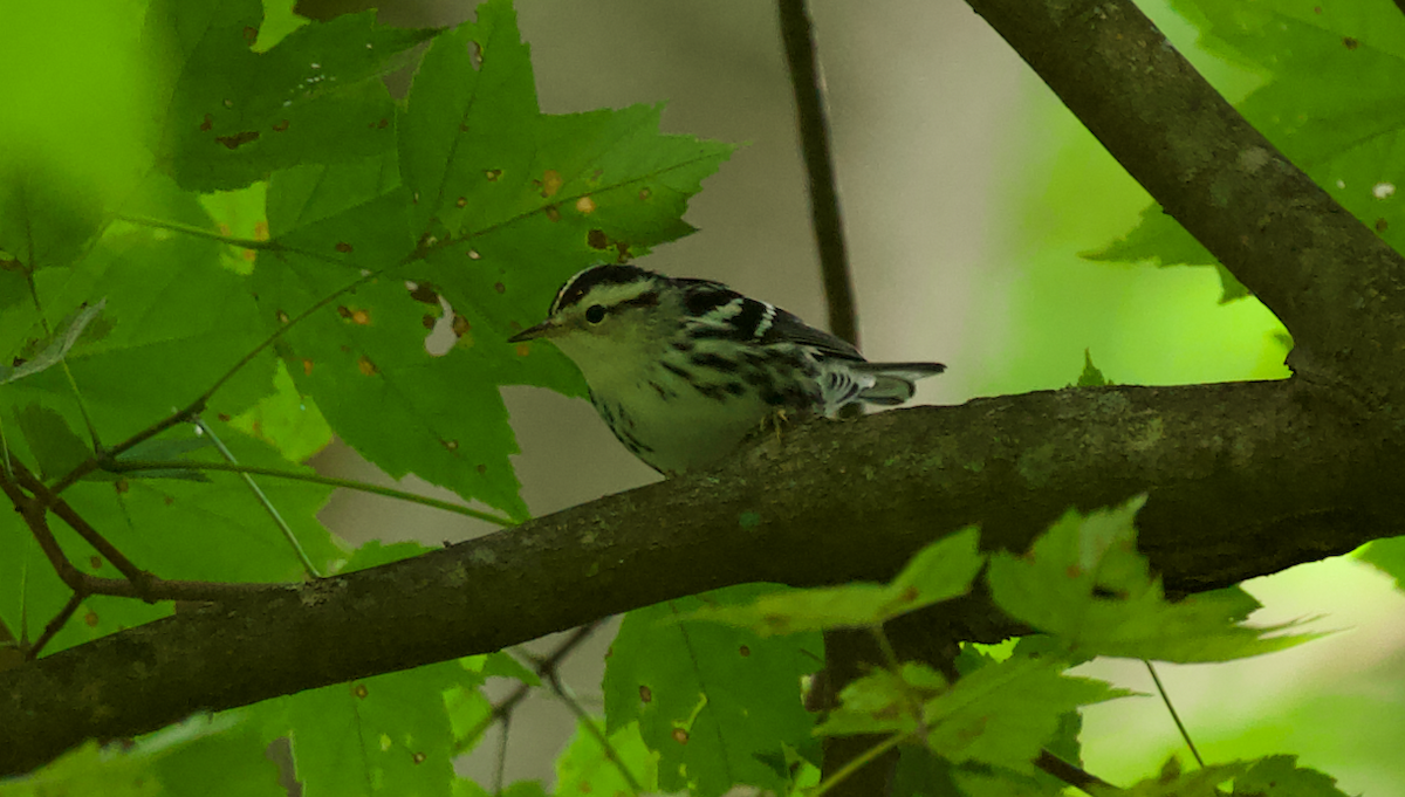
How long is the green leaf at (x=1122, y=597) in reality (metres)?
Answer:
0.077m.
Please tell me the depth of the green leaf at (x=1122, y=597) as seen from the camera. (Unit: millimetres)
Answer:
395mm.
